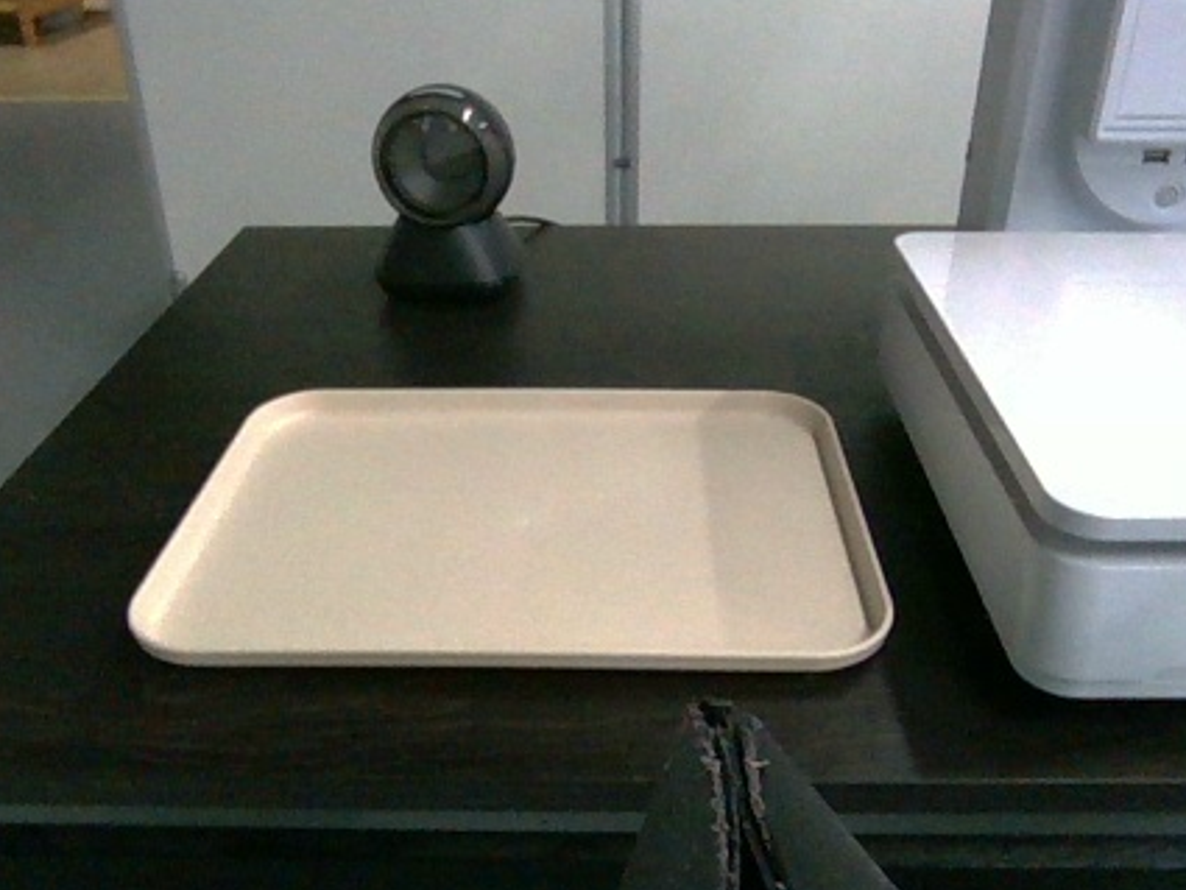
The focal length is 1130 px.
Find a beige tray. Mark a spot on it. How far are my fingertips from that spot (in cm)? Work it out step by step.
Where the fingertips would meet: pixel (717, 741), depth ≈ 10.0 cm
Beige tray: pixel (372, 528), depth ≈ 51.1 cm
Forward = object depth - fingertip depth = 51.1 - 10.0 = 41.1 cm
Right of the fingertips ≈ -12.1 cm
Down from the fingertips ≈ -0.4 cm
Total distance = sqrt(forward^2 + right^2 + down^2) = sqrt(41.1^2 + (-12.1)^2 + (-0.4)^2) = 42.8 cm
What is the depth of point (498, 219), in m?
0.763
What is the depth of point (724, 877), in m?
0.077
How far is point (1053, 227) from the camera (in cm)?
66.9
